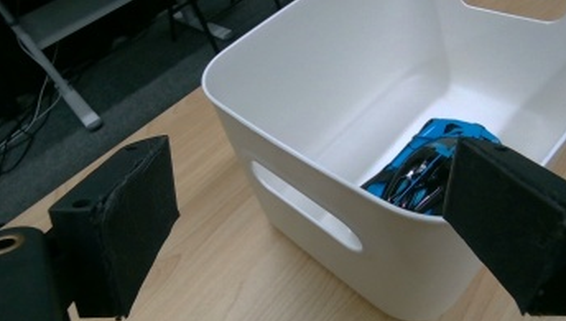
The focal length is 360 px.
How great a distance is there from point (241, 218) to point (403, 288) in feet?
0.555

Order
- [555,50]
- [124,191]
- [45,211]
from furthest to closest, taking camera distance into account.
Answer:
[45,211]
[555,50]
[124,191]

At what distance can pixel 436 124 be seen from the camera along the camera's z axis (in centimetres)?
31.0

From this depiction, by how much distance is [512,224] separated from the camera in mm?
76

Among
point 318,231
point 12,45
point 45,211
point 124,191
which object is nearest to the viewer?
point 124,191

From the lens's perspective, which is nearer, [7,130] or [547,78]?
[547,78]

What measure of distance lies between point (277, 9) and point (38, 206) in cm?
166.4

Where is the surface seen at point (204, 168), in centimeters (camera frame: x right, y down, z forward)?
(-8.1, 0.9, 37.1)

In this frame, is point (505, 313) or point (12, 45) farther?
point (12, 45)

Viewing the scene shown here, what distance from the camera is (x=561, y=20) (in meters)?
0.272

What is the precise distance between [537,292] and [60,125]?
1.814 m

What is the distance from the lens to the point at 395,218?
0.134 metres

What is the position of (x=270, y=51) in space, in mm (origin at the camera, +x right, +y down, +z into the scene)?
(-9, -77, 255)

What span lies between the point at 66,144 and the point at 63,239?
163.9 centimetres

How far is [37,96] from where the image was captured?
5.802 ft

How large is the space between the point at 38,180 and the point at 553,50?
159.0 cm

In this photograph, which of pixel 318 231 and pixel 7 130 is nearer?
pixel 318 231

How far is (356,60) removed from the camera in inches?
13.05

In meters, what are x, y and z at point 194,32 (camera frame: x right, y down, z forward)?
(-0.457, -0.668, 1.882)

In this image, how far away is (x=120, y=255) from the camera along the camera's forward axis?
7.2 centimetres

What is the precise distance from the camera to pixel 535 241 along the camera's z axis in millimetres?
70

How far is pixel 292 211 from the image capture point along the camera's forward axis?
0.229m

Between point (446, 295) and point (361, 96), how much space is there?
0.220m
